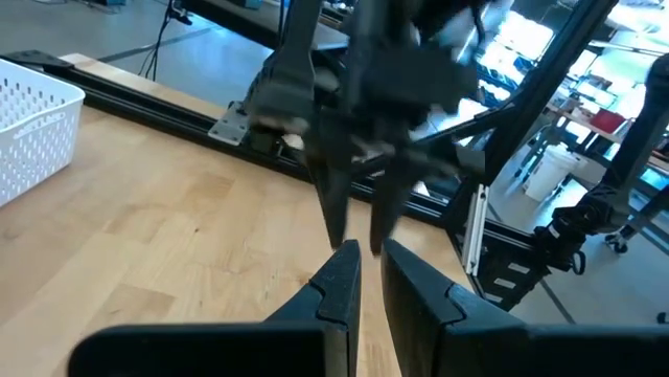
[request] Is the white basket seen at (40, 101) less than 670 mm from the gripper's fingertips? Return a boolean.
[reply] true
